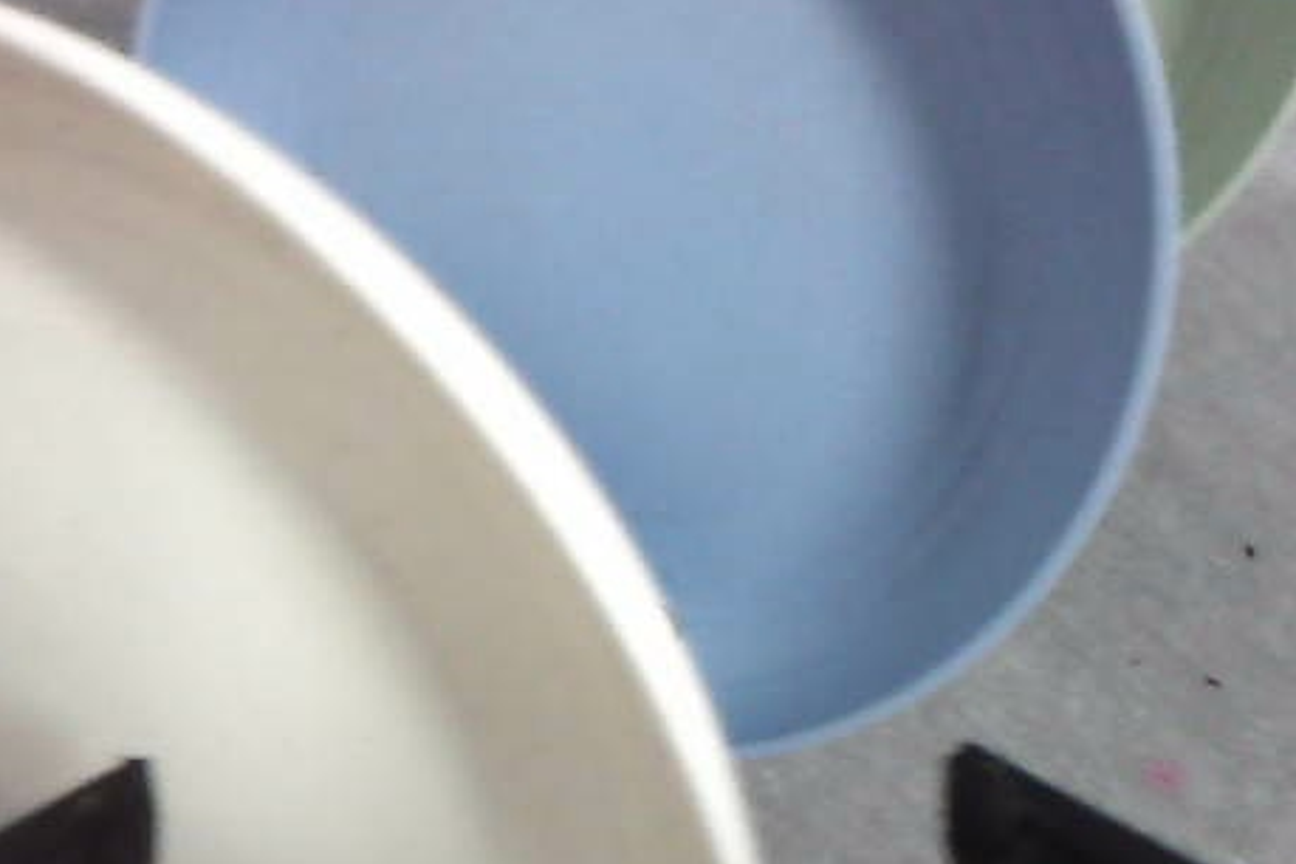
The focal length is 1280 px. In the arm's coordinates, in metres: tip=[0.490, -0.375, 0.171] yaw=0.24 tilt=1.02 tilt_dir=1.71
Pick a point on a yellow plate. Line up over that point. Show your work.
Yellow plate: pixel (55, 563)
Spot straight below the gripper: (551, 794)
Gap right in the picture ≈ -0.059 m
Gap up in the picture ≈ 0.035 m
Picture right, in the arm's axes = (cos(yaw), sin(yaw)) = (cos(0.24), sin(0.24)) = (0.971, 0.238)
Picture up, in the arm's axes = (-sin(yaw), cos(yaw)) = (-0.238, 0.971)
Move = gap right * picture right + gap up * picture up = -0.059 * (0.971, 0.238) + 0.035 * (-0.238, 0.971) = (-0.066, 0.020) m
Goal = tip + move = (0.490, -0.375) + (-0.066, 0.020) = (0.424, -0.355) m
Length of the move = sqrt((-0.066)^2 + 0.020^2) = 0.069 m
Lined up before moving (within 0.02 m)? 0.069 >= 0.02, so no
